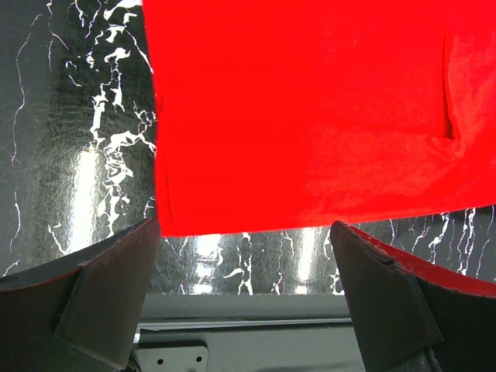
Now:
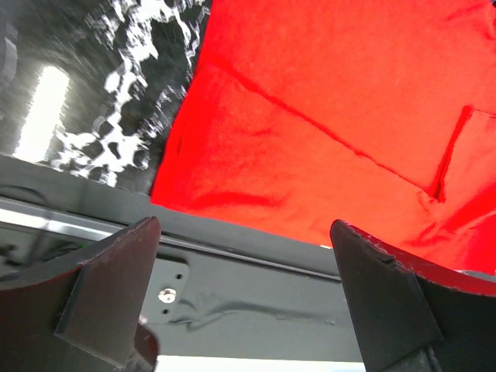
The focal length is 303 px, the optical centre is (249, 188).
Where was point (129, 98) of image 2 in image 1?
[120, 214]
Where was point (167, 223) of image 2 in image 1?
[182, 309]
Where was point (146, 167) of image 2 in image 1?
hidden
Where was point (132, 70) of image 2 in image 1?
[116, 192]
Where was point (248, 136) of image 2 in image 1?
[233, 216]
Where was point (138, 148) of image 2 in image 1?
hidden
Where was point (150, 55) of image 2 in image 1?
[129, 175]
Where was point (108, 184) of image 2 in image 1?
hidden
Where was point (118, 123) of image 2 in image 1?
hidden
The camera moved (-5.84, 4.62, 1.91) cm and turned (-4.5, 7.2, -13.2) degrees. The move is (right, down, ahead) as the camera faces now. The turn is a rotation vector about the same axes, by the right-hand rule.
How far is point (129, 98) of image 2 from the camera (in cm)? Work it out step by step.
In image 1: (120, 214)
Lens distortion: small
Corrected for the turn = (120, 214) rotated by (4.5, -7.2, 13.2) degrees = (73, 155)
Disparity in y = 155 - 98 = 57 px
Pixels from centre = 155 - 188 = -33 px
Depth = (focal length * move down - pixels from centre * move ahead) / disparity = (303 * 4.62 - (-33) * 1.91) / 57 = (1399.86 - (-63.03)) / 57 = 1462.89 / 57 = 25.7 cm
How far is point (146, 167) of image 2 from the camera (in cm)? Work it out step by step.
In image 1: hidden, so can't triangulate
Estimated depth ~ 27.1 cm
